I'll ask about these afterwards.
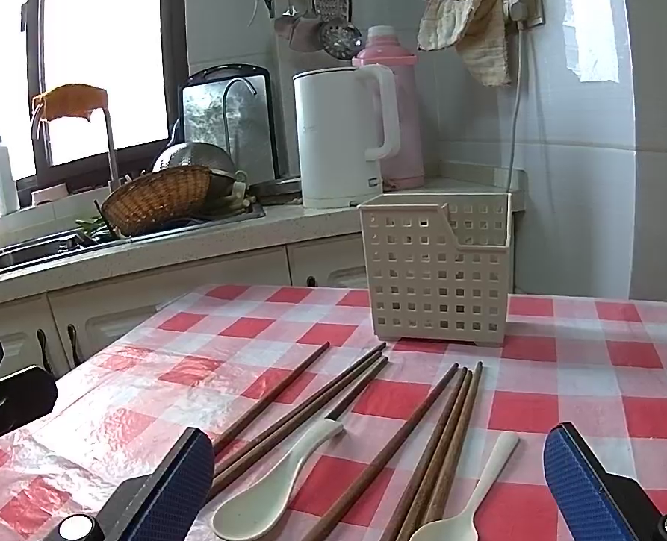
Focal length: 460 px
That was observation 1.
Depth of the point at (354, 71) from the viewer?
75.5 cm

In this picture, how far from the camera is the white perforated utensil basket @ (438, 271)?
45.1 cm

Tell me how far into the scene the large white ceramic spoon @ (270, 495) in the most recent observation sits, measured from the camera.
27.4 cm

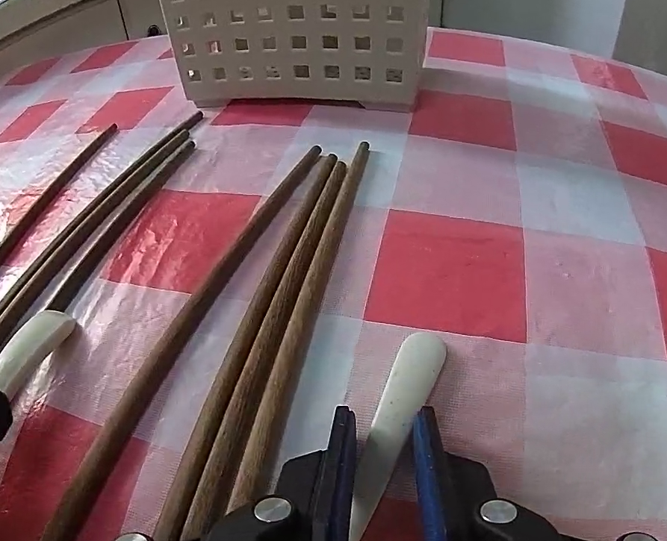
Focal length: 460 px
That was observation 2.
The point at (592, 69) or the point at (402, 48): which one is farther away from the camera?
the point at (592, 69)

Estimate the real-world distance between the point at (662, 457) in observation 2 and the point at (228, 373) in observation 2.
14.4 cm

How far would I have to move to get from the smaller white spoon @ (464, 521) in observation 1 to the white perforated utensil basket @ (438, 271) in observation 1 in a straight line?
26.1 cm

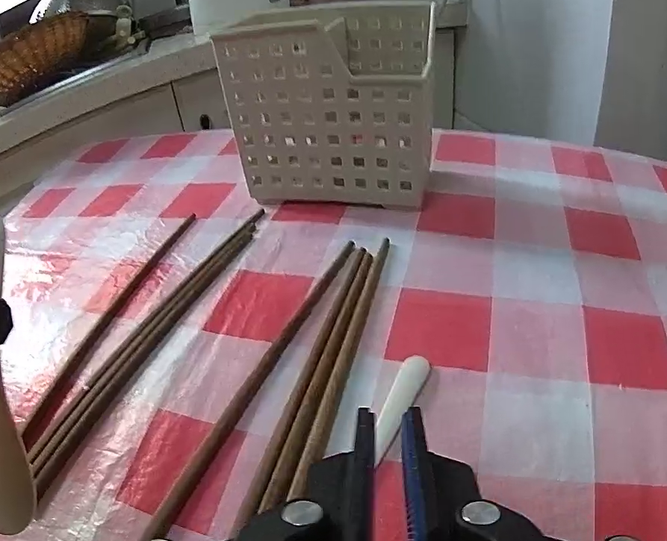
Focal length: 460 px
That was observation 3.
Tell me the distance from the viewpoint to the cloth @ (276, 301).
28.9 cm

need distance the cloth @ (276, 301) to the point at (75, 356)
14.2 cm

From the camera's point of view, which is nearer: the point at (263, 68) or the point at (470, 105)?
the point at (263, 68)

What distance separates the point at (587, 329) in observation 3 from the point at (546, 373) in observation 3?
4.5 cm

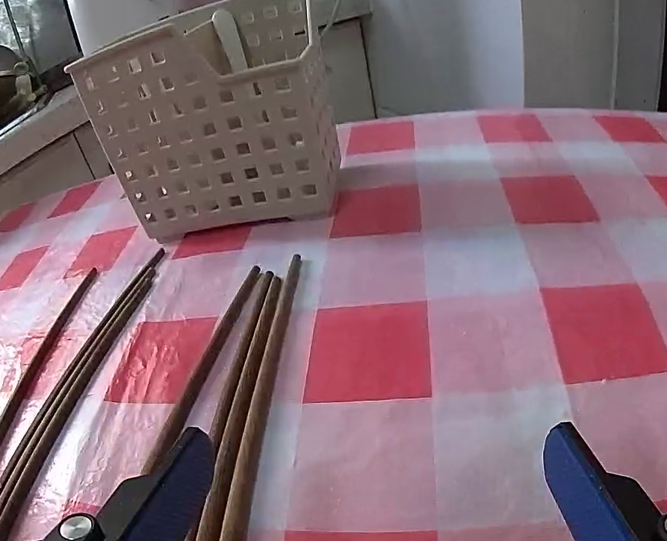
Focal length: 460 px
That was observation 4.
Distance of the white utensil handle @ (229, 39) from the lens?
28.7 cm

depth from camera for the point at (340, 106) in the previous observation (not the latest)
30.4 cm

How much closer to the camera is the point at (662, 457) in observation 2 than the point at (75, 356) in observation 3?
15.9 cm

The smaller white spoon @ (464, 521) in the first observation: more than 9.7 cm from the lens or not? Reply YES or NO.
YES

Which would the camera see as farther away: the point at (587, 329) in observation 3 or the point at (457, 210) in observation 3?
the point at (457, 210) in observation 3

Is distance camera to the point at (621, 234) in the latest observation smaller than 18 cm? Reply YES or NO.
NO

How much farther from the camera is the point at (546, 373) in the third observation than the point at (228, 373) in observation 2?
8.0 cm

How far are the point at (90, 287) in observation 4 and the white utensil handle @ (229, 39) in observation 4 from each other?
20.2 cm

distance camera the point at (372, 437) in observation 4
17.6 cm

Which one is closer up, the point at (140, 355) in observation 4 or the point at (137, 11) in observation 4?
the point at (140, 355) in observation 4

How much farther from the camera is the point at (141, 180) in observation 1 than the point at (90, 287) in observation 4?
43.5 cm

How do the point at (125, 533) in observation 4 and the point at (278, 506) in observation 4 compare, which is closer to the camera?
the point at (125, 533) in observation 4

